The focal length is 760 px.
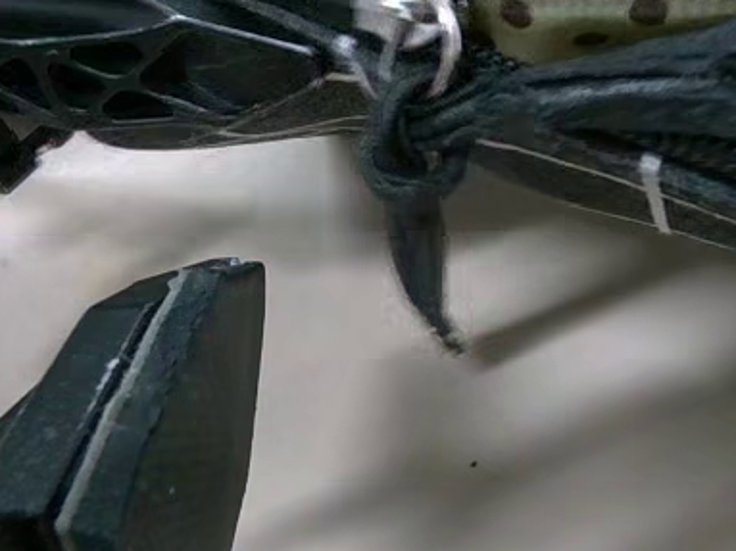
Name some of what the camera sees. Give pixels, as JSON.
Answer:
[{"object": "black zipper pull cord", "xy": [414, 177]}]

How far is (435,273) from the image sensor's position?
4.25 inches

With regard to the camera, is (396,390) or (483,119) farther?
(396,390)

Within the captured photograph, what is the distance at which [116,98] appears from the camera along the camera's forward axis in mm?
115

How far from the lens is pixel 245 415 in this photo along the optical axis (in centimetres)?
8.9

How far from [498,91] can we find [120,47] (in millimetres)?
61

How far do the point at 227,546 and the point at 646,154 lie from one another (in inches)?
2.31

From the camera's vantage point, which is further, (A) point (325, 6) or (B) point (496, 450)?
(B) point (496, 450)

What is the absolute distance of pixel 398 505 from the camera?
148mm

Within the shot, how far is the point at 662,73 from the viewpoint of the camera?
0.06 meters

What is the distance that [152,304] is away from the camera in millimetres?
78

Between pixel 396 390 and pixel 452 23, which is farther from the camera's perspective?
pixel 396 390

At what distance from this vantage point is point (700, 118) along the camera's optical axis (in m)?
0.07

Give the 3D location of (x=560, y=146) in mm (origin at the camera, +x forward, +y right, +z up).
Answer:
(71, 18, 12)

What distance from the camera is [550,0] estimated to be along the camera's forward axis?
0.07 metres

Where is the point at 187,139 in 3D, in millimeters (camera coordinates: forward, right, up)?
(121, -28, 22)

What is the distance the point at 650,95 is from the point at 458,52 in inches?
0.76
